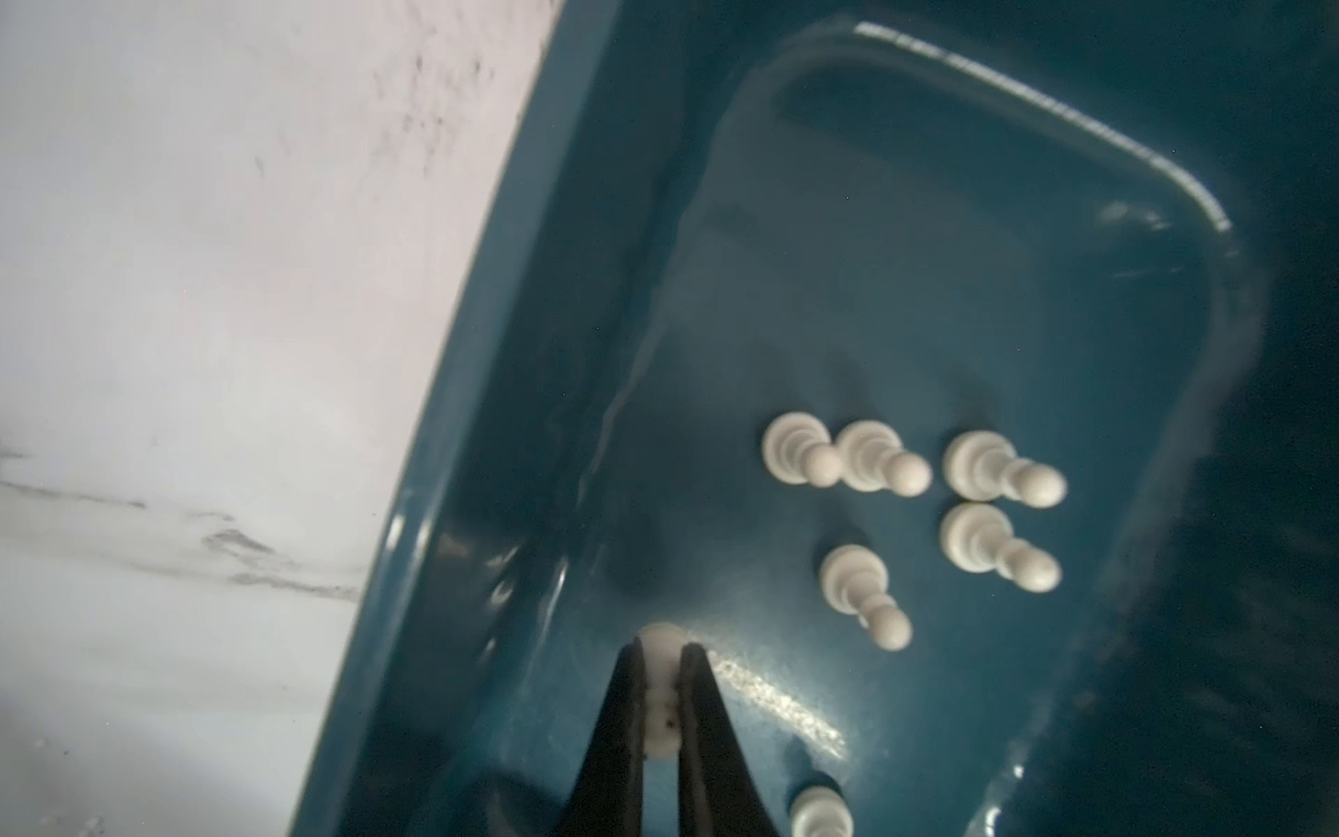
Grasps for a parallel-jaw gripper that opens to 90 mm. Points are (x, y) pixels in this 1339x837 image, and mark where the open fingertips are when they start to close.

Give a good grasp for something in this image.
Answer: [[984, 406], [988, 598]]

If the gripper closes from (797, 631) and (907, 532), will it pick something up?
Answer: Yes

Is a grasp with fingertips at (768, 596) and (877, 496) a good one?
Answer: No

